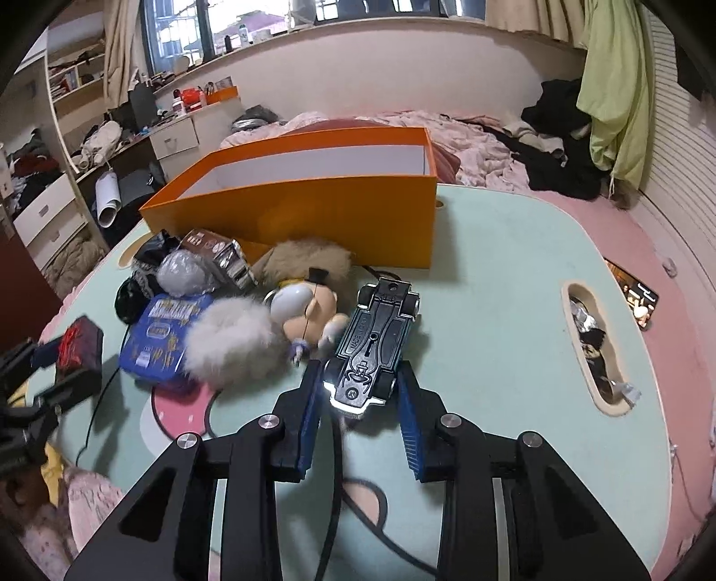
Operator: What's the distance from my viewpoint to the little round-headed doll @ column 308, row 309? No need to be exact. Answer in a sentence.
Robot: The distance from the camera to the little round-headed doll @ column 308, row 309 comes out to 5 inches.
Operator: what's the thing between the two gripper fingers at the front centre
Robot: It's a toy car, turned upside down.
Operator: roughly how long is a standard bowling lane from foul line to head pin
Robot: About 18.3 m (60 ft)
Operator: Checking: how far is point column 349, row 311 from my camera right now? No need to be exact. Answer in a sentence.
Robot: The camera is separated from point column 349, row 311 by 6 inches.
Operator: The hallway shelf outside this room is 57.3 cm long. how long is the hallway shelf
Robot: The hallway shelf is 57.3 cm long.
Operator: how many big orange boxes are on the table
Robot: There is one big orange box on the table.
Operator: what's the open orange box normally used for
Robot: Holding or storing things
